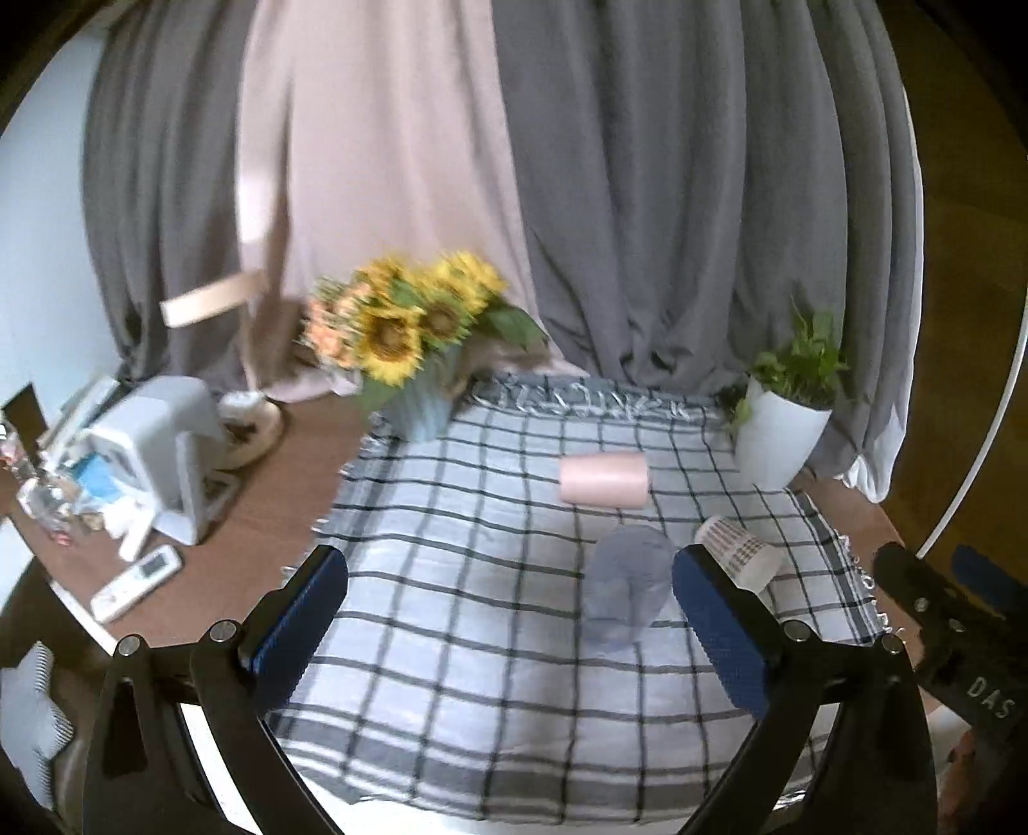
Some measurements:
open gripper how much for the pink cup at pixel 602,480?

I'd put it at 6.6 cm.

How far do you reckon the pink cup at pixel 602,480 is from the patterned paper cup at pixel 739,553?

Looks like 18.2 cm.

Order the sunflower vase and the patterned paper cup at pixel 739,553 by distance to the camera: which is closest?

The patterned paper cup, it seems.

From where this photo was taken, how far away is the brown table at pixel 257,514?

Approximately 45.0 cm.

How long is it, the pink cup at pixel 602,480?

10.9 cm end to end.

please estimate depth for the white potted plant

About 44.7 cm.

